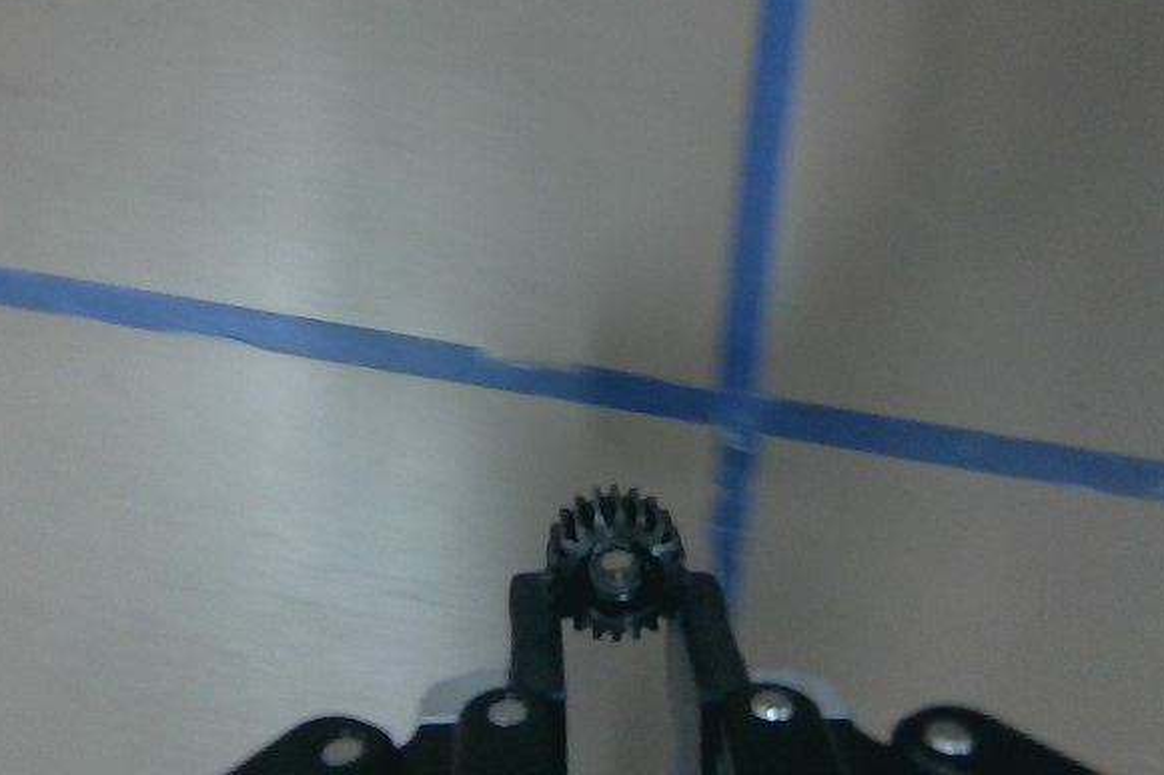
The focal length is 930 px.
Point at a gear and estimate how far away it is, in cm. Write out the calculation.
Pixel: (618, 553)
Edge pixels: (604, 494), (629, 632)
Apparent size = sqrt((629 - 604)^2 + (632 - 494)^2) = 140 px
Real size ≈ 2.2 cm
Distance = focal length * real size / apparent size = 930 * 2.2 / 140 = 14.6 cm
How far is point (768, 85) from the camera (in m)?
0.224
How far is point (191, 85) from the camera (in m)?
0.237
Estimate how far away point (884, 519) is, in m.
0.240
